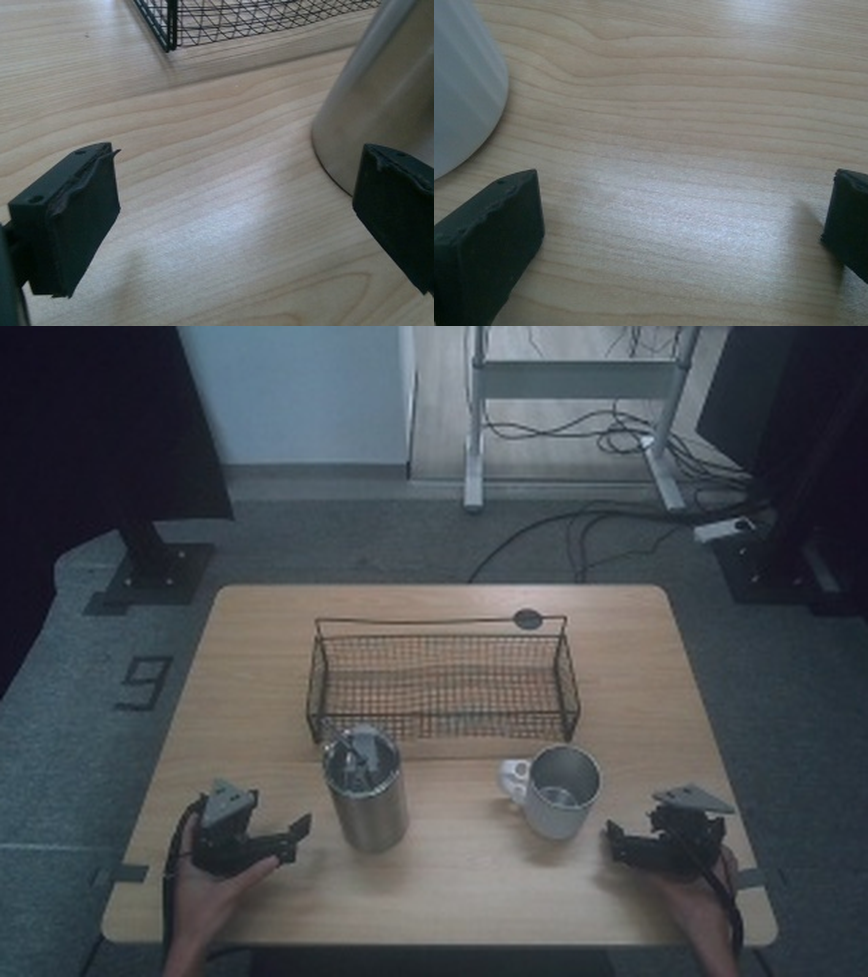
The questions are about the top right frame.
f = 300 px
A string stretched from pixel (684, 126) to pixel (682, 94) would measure 0.6 in.
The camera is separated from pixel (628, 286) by 3.6 in.
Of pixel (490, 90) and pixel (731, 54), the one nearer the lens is pixel (490, 90).
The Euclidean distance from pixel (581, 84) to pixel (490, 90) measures 1.4 in.
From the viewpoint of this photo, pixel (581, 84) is 5.1 in away.
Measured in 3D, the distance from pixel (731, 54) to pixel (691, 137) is 1.9 in.
